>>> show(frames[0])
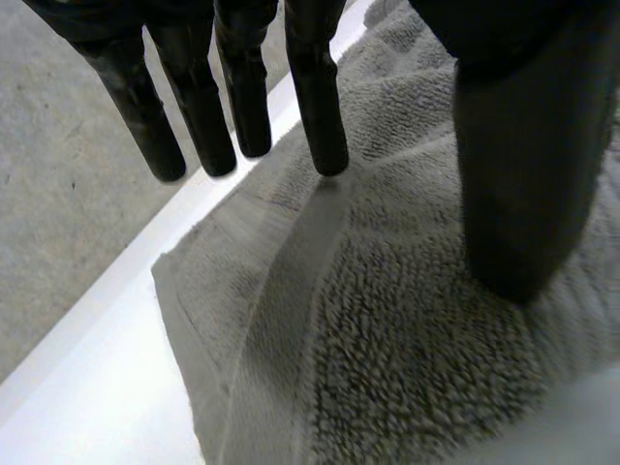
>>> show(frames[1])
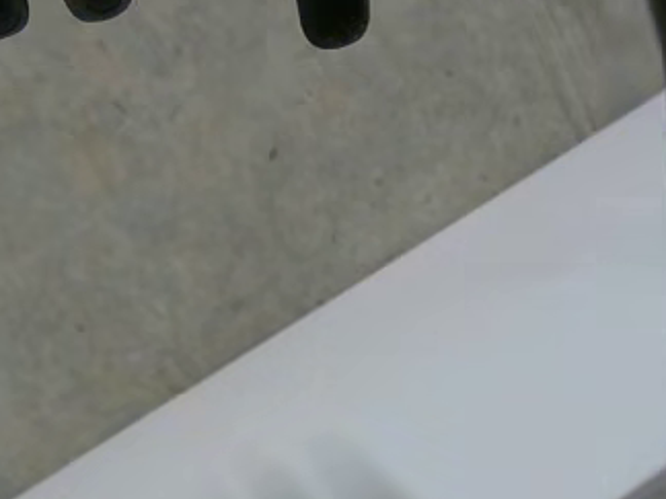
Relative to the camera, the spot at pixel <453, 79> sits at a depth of 536 mm.
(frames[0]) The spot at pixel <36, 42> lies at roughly 445 mm from the camera.
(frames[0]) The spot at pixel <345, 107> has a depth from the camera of 196 mm.
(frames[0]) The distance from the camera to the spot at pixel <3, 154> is 436 mm.
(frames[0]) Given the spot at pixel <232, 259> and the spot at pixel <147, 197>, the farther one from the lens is the spot at pixel <147, 197>.
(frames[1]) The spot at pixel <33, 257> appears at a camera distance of 470 mm.
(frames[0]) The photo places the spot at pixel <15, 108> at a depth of 440 mm.
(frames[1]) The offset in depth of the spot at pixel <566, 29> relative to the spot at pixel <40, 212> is 89 mm.
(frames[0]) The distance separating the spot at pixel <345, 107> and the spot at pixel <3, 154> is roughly 445 mm.
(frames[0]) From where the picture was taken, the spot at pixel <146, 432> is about 207 mm away.
